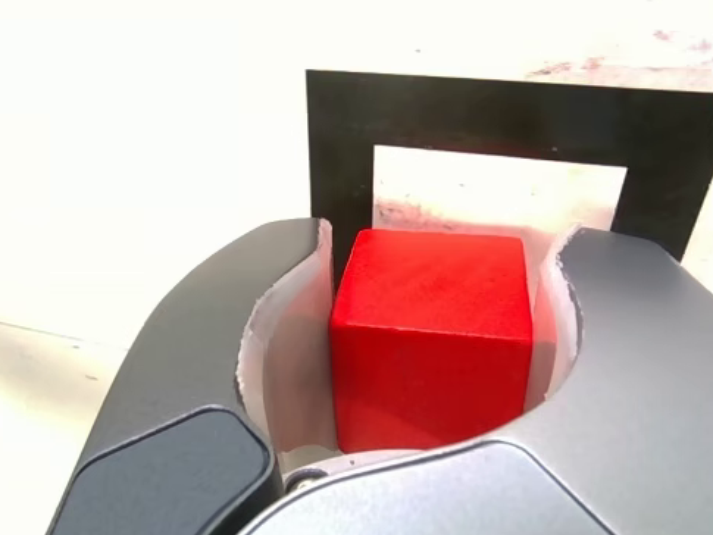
How far from the camera would you say pixel (x=557, y=197) is (centimetres)?
Answer:
15 centimeters
What depth does the camera see pixel (x=169, y=235) at (centimetres)?
Answer:
18 centimeters
camera to pixel (x=537, y=11) distance pls
In centimetres, please.
Answer:
13 centimeters
I'm trying to figure out how much farther back pixel (x=87, y=279) is than pixel (x=121, y=15). Any idea (centimetres)?
Answer:
6 centimeters
Depth to pixel (x=651, y=203), please. In centimetres, please.
Answer:
14 centimeters
Depth estimate for pixel (x=241, y=203), please. In centimetres, please.
Answer:
17 centimeters
